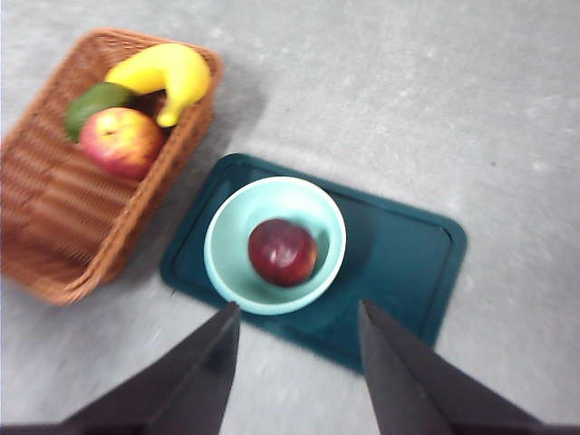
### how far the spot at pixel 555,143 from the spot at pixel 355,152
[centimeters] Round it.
about 19 centimeters

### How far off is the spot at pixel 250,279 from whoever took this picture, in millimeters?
about 374 millimeters

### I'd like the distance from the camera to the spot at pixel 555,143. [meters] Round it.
about 0.40 meters

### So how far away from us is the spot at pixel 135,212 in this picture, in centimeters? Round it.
about 38 centimeters

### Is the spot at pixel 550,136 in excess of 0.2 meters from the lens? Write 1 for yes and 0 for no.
1

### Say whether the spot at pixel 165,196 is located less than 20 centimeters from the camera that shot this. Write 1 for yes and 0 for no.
0

